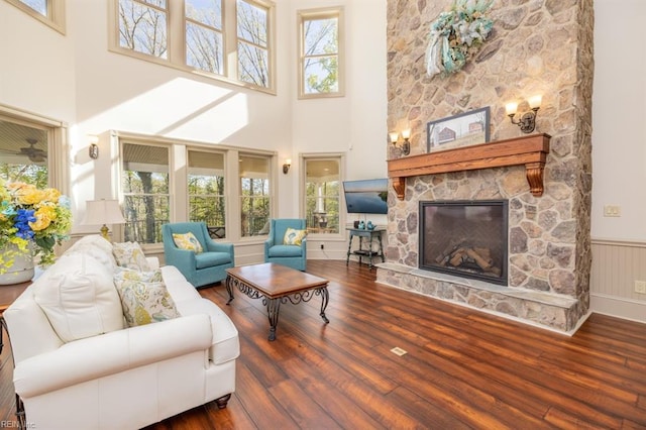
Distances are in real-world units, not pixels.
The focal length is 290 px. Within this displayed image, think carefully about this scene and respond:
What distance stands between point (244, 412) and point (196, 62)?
5.40m

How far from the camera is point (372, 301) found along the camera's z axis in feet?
11.6

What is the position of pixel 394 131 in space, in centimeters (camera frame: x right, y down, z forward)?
(106, -124, 430)

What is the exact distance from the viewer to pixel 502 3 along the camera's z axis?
10.4ft

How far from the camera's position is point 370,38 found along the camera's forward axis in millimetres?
5516

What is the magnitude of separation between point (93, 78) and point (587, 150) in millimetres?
6241

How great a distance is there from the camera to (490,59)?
10.8 feet

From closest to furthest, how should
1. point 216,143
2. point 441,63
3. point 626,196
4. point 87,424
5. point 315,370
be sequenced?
point 87,424
point 315,370
point 626,196
point 441,63
point 216,143

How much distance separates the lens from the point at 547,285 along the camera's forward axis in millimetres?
2908

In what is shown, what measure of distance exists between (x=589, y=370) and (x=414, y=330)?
4.08ft

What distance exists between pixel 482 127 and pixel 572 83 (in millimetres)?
828

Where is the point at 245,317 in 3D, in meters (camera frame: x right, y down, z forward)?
(-0.83, 1.11, 3.12)

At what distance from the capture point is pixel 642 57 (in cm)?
280

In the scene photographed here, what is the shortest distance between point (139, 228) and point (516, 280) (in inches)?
208

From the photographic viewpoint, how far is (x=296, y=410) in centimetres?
171

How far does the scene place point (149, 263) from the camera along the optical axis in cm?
328

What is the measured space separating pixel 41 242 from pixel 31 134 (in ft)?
10.1

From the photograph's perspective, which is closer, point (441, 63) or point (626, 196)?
point (626, 196)

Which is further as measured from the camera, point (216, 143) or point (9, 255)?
point (216, 143)

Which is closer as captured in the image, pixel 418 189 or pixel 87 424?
pixel 87 424

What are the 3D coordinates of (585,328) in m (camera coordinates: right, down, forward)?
(2.48, 1.07, 2.73)

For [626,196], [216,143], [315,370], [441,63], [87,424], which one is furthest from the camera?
[216,143]

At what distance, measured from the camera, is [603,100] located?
3.00 m
